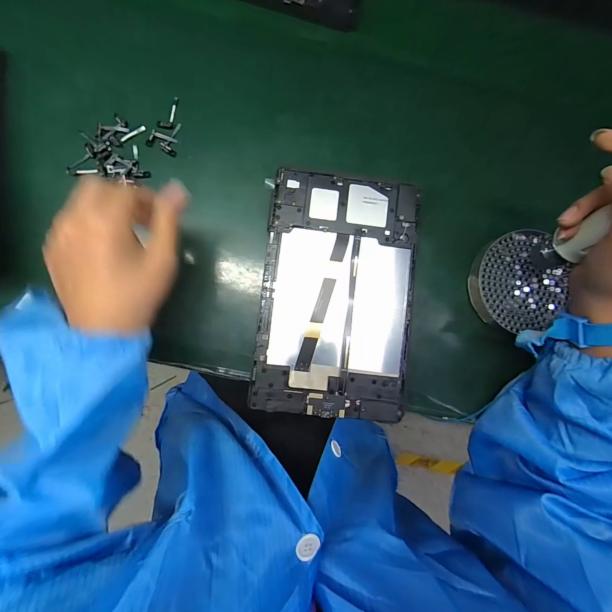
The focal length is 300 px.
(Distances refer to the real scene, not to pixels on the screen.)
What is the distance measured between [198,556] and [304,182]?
1.065 feet

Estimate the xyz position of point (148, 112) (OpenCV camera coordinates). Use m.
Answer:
(-0.169, -0.209, 0.329)

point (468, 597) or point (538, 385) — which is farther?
point (538, 385)

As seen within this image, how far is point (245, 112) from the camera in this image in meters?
0.33

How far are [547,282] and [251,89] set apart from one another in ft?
1.28

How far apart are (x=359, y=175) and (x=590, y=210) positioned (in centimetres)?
19.3

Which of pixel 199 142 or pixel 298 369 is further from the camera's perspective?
pixel 199 142

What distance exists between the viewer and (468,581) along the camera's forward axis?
24.9 cm

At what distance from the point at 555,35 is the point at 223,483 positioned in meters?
0.67

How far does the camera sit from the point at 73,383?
0.21 metres

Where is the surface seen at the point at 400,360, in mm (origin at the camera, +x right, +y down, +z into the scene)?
(96, 55, 299)

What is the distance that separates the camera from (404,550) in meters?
0.26

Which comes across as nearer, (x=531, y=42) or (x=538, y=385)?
(x=538, y=385)

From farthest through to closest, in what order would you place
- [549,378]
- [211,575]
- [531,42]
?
[531,42]
[549,378]
[211,575]

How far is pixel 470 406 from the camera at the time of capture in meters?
0.33

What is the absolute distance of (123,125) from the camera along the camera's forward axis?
327 mm

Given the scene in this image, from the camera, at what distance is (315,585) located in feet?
0.70

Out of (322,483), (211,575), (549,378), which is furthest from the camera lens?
(322,483)

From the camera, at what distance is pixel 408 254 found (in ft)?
0.99

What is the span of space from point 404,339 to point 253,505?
0.20m

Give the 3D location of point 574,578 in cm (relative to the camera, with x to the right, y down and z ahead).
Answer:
(20.8, 21.0, 22.6)

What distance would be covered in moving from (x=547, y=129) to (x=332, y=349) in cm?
37.5

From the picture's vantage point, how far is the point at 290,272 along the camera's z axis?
0.990 ft
